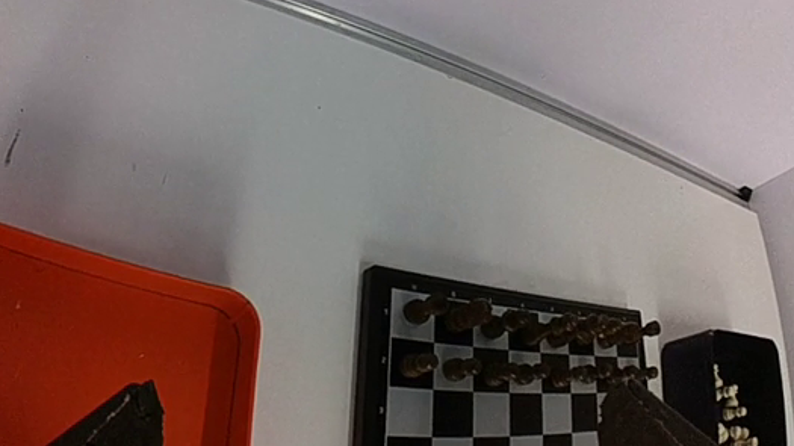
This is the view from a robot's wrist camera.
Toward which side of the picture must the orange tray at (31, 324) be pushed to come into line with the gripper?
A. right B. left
A
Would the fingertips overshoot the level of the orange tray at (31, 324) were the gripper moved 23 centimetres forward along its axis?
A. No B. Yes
B
